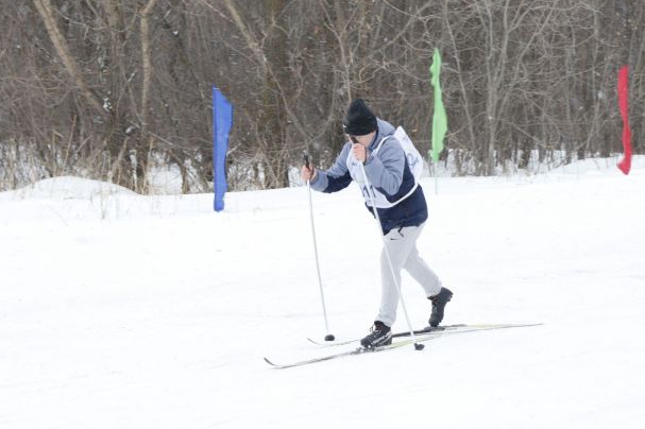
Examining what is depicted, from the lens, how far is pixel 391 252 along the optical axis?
40.7 feet

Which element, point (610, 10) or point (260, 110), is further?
point (610, 10)

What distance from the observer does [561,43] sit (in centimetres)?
4004

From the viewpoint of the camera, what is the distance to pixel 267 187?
33685 millimetres

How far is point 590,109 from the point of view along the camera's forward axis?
4230 centimetres

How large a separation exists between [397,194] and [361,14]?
23.4 meters

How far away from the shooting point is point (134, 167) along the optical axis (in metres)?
36.4

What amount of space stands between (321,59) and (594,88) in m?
6.96

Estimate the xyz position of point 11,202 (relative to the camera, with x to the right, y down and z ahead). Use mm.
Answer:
(-3752, -147, 23532)

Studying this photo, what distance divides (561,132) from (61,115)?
10393 mm

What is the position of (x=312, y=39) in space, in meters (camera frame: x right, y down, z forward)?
(-0.18, -3.37, 37.60)

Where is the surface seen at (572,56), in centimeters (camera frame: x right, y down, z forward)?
(521, -329, 4073)

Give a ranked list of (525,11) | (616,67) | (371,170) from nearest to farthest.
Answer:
(371,170), (525,11), (616,67)

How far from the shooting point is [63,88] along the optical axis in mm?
38672

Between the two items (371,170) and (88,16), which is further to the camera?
(88,16)

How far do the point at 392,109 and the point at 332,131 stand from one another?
134 cm

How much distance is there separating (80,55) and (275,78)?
19.1 feet

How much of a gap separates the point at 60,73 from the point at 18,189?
11805 millimetres

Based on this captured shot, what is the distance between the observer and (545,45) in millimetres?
36821

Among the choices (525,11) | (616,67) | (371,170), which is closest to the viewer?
(371,170)

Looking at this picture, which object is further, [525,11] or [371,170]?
[525,11]

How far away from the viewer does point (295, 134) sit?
38896 mm

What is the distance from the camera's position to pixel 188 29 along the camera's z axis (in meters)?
39.9
